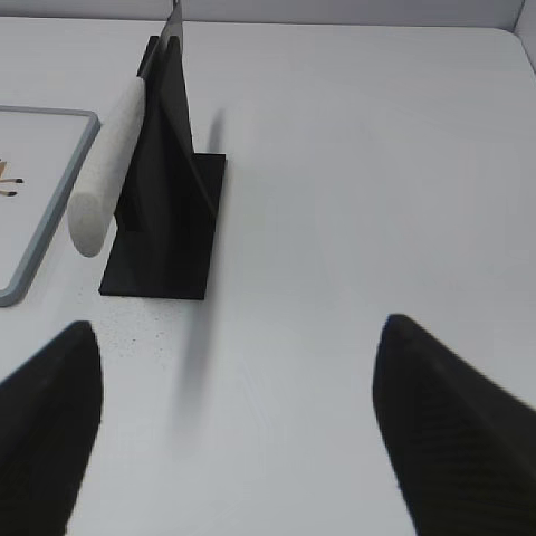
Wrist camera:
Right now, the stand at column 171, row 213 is 31.3cm from the gripper tips.
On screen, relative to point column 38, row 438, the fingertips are higher.
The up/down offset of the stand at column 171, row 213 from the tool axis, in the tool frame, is 7.9cm down.
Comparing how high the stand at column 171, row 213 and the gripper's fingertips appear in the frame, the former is higher.
